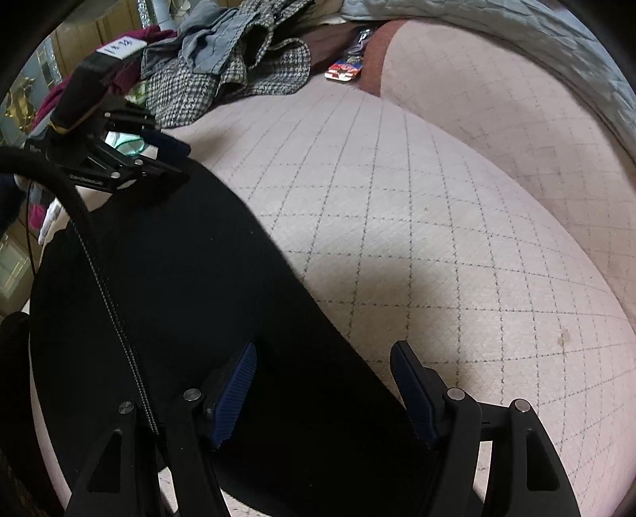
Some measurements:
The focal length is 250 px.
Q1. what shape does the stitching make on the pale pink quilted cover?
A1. A grid of squares or diamonds

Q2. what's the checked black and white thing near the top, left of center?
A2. It's a piece of checked fabric or clothing lying in a pile.

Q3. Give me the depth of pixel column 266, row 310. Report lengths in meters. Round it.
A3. about 0.15 metres

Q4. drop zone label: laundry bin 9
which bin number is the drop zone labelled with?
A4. Laundry bin 9

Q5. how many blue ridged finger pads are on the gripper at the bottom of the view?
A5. Two

